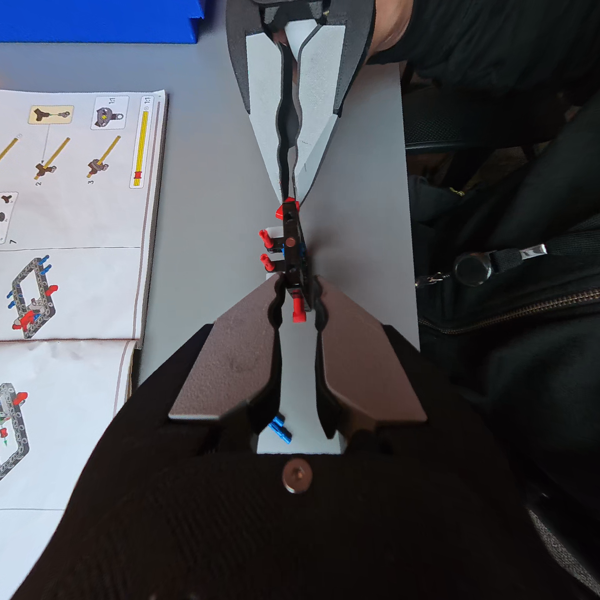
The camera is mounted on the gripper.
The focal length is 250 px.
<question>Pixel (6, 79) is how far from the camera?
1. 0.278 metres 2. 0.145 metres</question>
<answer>1.</answer>
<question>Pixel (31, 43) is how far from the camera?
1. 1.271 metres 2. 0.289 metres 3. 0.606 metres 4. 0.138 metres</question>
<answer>2.</answer>
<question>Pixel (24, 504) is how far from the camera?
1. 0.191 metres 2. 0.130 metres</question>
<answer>1.</answer>
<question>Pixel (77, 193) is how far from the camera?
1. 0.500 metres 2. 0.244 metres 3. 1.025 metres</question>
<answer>2.</answer>
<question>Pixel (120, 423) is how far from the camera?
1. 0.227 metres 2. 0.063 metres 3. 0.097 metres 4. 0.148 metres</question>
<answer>2.</answer>
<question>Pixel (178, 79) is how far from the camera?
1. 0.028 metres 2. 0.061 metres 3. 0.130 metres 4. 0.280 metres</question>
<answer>4.</answer>
